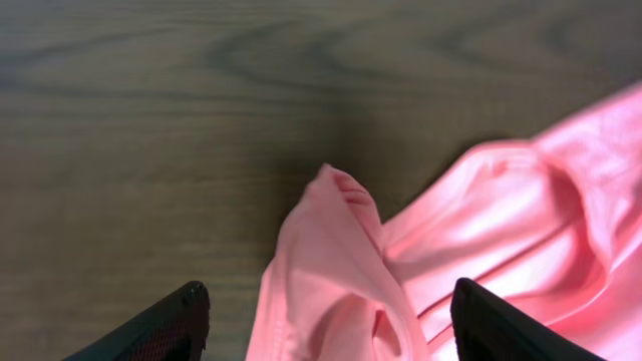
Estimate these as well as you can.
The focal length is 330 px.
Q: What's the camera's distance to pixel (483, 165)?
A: Roughly 24.1 cm.
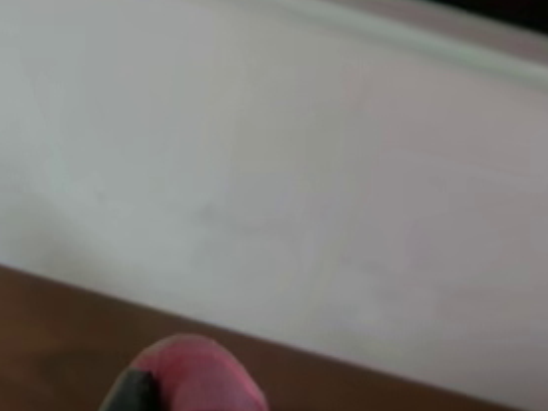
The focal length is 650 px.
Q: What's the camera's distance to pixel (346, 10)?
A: Roughly 49.4 cm.
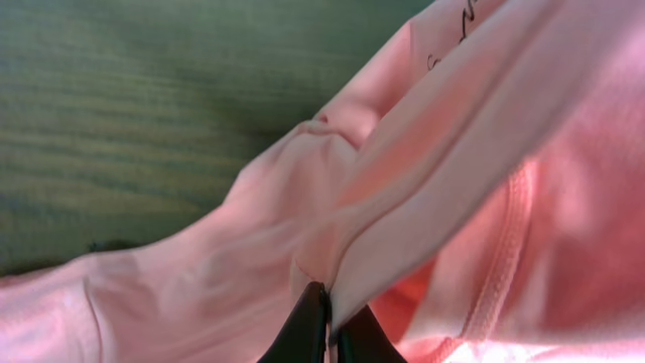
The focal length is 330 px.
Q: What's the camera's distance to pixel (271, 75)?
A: Roughly 23.8 cm.
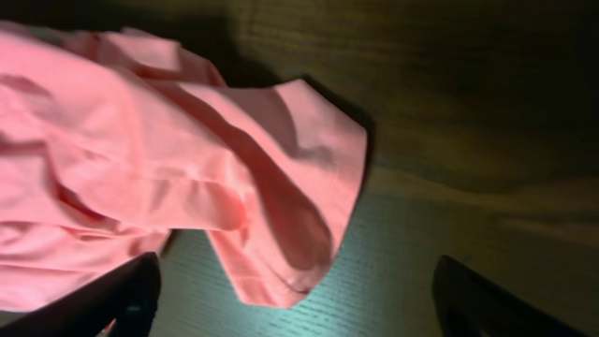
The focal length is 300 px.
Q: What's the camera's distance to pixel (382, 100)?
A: Roughly 17.9 cm.
